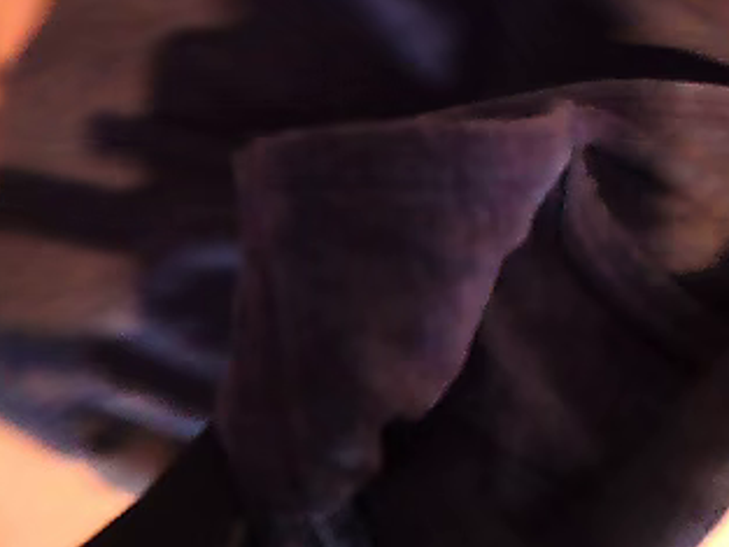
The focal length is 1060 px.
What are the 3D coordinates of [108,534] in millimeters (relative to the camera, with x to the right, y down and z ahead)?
(-22, 22, 91)

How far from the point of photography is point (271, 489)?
0.323 ft

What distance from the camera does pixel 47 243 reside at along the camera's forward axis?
0.726 ft

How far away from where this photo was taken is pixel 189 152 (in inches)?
8.47

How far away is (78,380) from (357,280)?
14.0 cm

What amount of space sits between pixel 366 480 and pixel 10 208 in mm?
150

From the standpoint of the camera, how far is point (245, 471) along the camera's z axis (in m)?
0.102

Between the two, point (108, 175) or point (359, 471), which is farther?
point (108, 175)

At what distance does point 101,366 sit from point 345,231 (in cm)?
13.5

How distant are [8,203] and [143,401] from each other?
5.3 centimetres

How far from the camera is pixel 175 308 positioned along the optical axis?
21.7cm

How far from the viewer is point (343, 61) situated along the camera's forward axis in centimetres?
20.1

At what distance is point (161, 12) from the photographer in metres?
0.211

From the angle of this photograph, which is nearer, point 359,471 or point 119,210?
point 359,471

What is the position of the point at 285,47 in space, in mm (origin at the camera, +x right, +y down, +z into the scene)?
(-15, -44, 205)

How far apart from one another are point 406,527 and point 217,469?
0.020 metres

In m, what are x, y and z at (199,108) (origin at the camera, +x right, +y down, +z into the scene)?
(-0.034, -0.034, 0.212)

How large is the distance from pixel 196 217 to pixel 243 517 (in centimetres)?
12.7

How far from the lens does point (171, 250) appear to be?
0.216m

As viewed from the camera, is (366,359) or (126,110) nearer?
(366,359)

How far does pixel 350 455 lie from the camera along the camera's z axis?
10.4 cm
